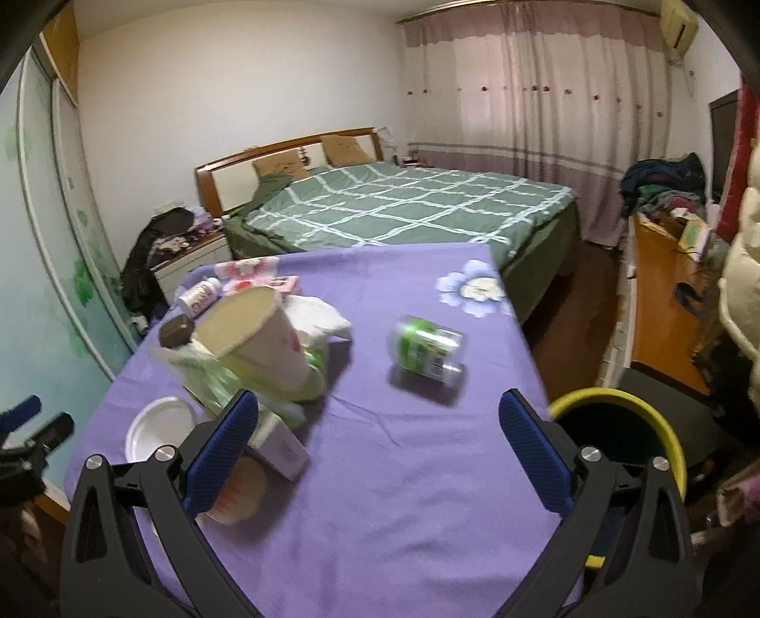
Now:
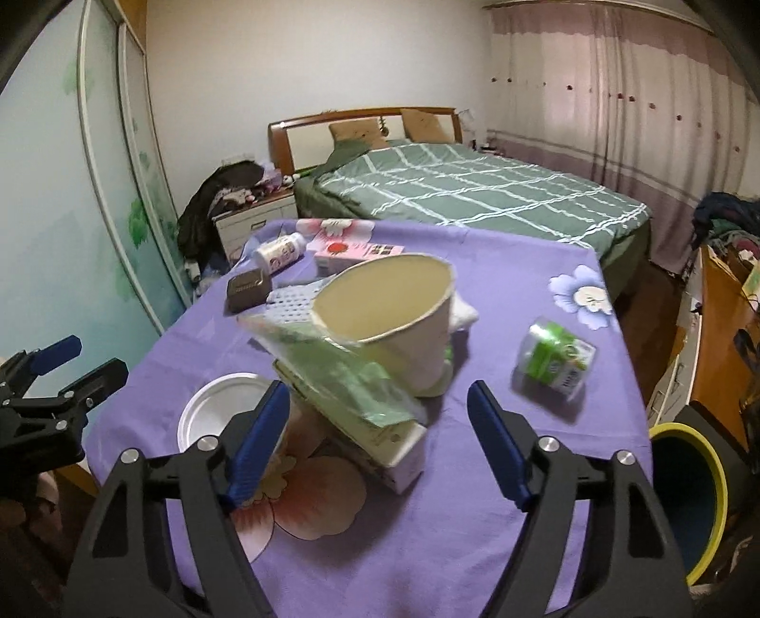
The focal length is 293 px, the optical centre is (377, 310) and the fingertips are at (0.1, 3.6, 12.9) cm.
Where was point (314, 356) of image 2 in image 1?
[197, 373]
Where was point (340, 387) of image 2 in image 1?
[210, 392]
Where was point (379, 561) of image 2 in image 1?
[283, 538]
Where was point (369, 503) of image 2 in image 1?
[269, 489]
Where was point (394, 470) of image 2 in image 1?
[266, 456]
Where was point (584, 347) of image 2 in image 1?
[446, 335]
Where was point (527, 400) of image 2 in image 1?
[406, 391]
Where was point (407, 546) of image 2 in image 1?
[303, 524]
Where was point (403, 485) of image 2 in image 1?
[289, 471]
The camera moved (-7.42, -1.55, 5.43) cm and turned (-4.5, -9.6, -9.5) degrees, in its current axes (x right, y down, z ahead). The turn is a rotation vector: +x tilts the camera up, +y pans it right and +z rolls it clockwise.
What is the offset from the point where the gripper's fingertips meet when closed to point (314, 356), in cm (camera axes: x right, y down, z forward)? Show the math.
Same point in image 1: (197, 373)
Lens distortion: too large to triangulate
Depth ≈ 14.7 cm
Right of the camera = (x − centre x) × depth / focal length = (314 − 377) × 14.7 / 293 = -3.2 cm
Down from the camera = (y − centre y) × depth / focal length = (356 − 310) × 14.7 / 293 = 2.3 cm
From the fingertips = (right, down, depth) − fingertips = (-3.2, 2.3, 14.7) − (0.1, 3.6, 12.9) = (-3.3, -1.3, 1.8) cm
Would closing now pinch that exact spot? no
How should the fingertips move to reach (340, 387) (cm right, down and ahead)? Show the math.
Same point in image 1: (210, 392)
Lens distortion: too large to triangulate
Depth ≈ 13.8 cm
Right of the camera = (x − centre x) × depth / focal length = (340 − 377) × 13.8 / 293 = -1.7 cm
Down from the camera = (y − centre y) × depth / focal length = (387 − 310) × 13.8 / 293 = 3.6 cm
From the fingertips = (right, down, depth) − fingertips = (-1.7, 3.6, 13.8) − (0.1, 3.6, 12.9) = (-1.8, 0.0, 0.9) cm
Would closing now pinch that exact spot? maybe
